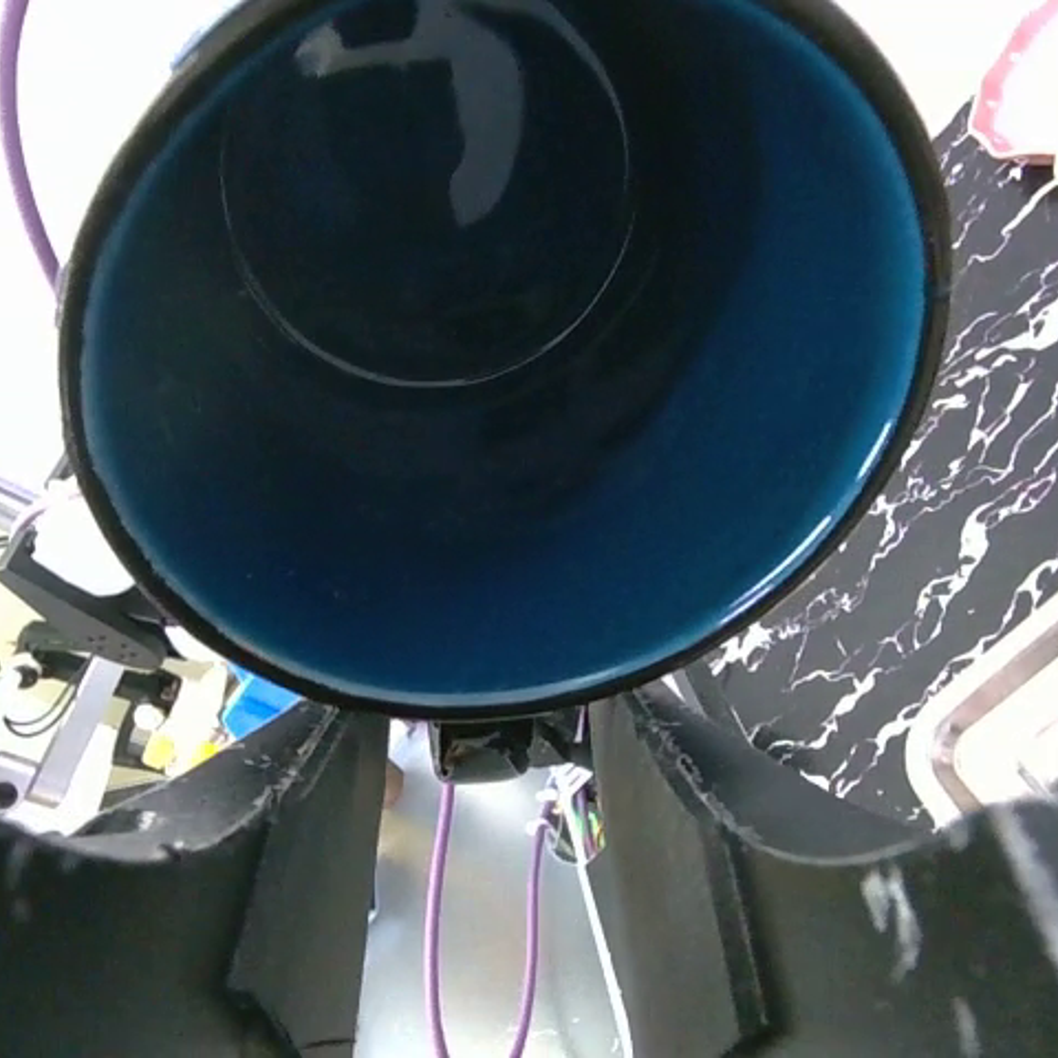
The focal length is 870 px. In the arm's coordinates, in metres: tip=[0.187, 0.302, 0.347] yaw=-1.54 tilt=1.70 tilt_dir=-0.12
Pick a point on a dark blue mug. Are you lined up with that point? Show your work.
Dark blue mug: pixel (503, 329)
Where the gripper would land if lowered vertically: right of the picture
Error right in the picture ≈ 0.034 m, ignoring height (the point only appears left of the landing spot because of the viewpoint)
Error up in the picture ≈ 0.036 m
Picture right, in the arm's axes = (cos(yaw), sin(yaw)) = (cos(-1.54), sin(-1.54)) = (0.031, -1.000)
Picture up, in the arm's axes = (-sin(yaw), cos(yaw)) = (1.000, 0.031)
Move = error right · picture right + error up · picture up = 0.034 · (0.031, -1.000) + 0.036 · (1.000, 0.031) = (0.037, -0.033) m
New position = tip + move = (0.187, 0.302) + (0.037, -0.033) = (0.224, 0.269) m
Distance to move = √(0.037² + (-0.033)²) = 0.050 m
Lined up (within 0.02 m)? 0.050 ≥ 0.02, so no
